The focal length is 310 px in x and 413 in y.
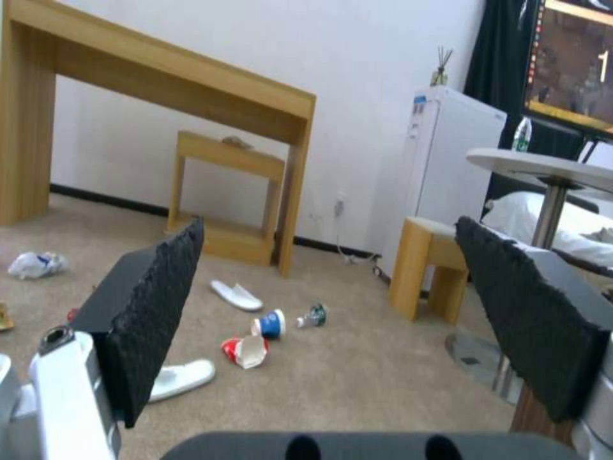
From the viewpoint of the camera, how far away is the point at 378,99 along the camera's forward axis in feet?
7.735

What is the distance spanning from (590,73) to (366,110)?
1.424 meters

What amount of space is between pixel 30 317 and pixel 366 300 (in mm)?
1447

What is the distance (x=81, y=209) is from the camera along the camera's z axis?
1.809 m

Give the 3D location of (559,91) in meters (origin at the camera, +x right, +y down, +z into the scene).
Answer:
(0.873, -0.359, 1.061)

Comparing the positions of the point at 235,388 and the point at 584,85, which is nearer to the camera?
the point at 235,388

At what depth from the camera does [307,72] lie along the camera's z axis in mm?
2192

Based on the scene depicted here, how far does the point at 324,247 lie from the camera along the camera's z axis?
2428 mm

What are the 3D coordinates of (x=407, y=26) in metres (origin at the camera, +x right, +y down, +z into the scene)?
(0.756, -1.153, 2.320)

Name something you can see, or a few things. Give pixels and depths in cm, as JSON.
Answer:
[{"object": "slipper", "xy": [182, 378], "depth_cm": 84.2}, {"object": "cups", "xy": [253, 340], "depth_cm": 99.7}, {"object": "stool", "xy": [410, 269], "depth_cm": 171.3}]

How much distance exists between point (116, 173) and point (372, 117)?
1.824 m

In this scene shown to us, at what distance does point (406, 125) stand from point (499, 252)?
2.538 m

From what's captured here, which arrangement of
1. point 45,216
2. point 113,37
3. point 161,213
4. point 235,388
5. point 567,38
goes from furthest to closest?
1. point 161,213
2. point 45,216
3. point 113,37
4. point 567,38
5. point 235,388

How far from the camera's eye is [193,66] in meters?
1.458

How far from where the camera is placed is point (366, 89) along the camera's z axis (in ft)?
7.613

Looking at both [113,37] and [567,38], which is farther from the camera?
[113,37]

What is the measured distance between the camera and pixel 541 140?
2.785 metres

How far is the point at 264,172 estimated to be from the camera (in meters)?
1.718
